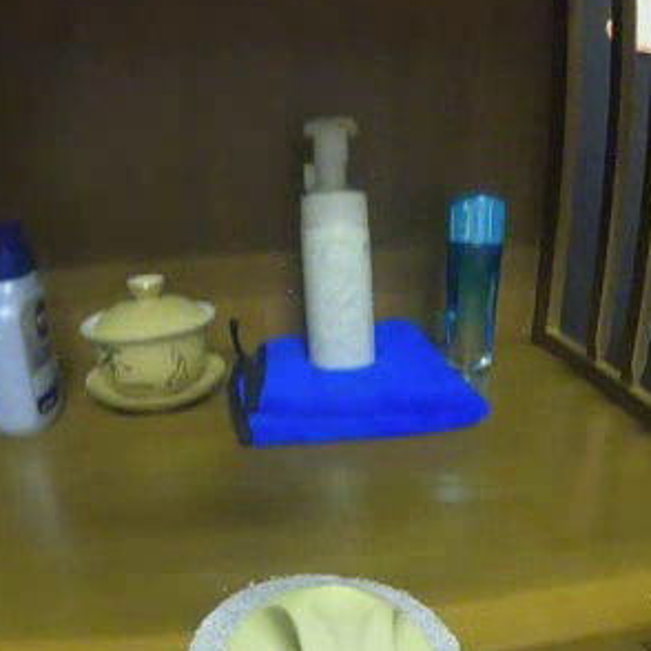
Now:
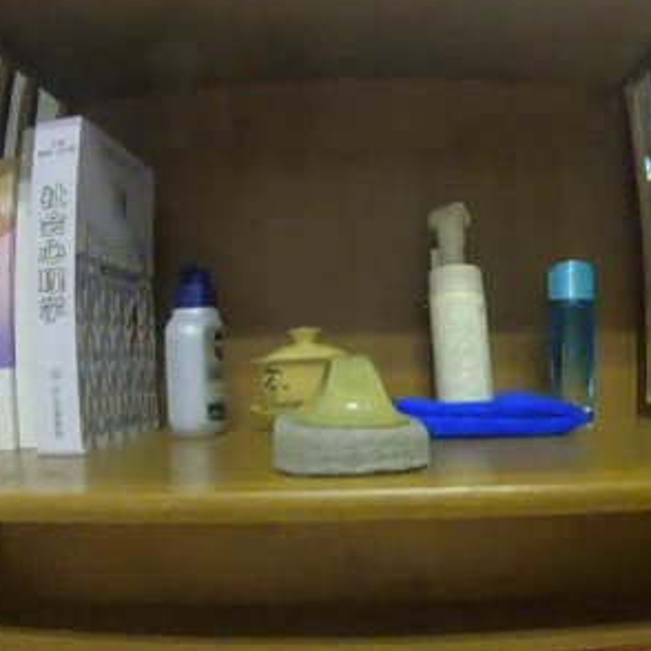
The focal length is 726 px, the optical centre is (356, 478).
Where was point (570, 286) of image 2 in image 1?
[476, 227]
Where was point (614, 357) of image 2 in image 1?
[513, 280]
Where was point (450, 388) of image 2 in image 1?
[325, 344]
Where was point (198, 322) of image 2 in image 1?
[12, 299]
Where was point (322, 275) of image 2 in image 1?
[163, 187]
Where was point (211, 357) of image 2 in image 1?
[34, 338]
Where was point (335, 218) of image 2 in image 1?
[178, 117]
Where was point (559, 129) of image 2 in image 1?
[475, 6]
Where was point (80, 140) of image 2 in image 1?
out of view
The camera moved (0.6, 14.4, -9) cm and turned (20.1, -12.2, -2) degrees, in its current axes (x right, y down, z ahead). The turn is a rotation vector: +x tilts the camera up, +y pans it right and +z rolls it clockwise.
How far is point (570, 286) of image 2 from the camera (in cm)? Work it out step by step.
Match in image 1: (476, 227)
Lens distortion: too large to triangulate
Estimated depth ≈ 50.3 cm
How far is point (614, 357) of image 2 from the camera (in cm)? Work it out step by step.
Match in image 1: (513, 280)
Lens distortion: too large to triangulate
Estimated depth ≈ 61.3 cm
